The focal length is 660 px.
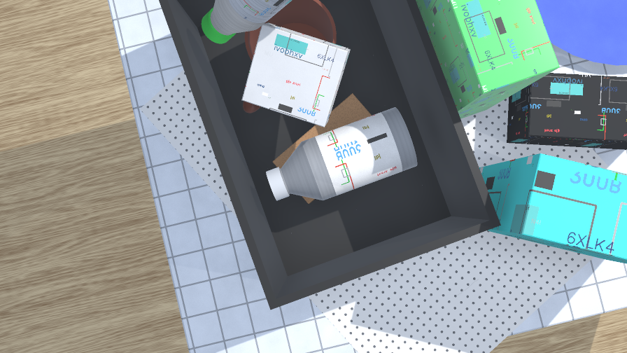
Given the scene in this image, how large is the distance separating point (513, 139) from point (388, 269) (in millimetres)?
189

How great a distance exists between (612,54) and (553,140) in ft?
0.405

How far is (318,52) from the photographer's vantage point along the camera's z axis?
570mm

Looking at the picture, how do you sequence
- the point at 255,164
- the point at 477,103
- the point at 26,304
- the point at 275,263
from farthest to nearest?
the point at 26,304
the point at 255,164
the point at 275,263
the point at 477,103

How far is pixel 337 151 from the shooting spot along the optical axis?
0.608 m

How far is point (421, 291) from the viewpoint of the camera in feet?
2.316

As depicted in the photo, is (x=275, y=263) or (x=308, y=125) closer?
(x=275, y=263)

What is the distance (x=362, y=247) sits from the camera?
0.706 m

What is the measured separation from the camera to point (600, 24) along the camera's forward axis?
707mm

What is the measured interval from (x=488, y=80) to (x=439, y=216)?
0.806 ft

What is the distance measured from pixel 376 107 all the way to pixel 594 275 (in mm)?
292

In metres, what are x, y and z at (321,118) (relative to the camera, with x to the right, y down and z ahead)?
(0.007, -0.052, 0.585)

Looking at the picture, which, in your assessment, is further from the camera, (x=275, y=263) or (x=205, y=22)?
(x=275, y=263)

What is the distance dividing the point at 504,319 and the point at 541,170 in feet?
0.870

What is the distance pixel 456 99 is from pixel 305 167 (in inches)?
5.87

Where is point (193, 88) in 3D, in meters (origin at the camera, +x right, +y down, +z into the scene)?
(-0.099, -0.073, 0.548)

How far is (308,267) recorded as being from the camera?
706 mm

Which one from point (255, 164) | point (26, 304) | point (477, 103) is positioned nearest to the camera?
point (477, 103)

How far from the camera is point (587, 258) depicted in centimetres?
70.4

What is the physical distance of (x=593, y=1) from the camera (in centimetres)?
71.1

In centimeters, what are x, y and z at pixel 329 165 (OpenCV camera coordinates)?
(1.5, -1.0, 60.7)

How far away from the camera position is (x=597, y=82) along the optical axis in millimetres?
634
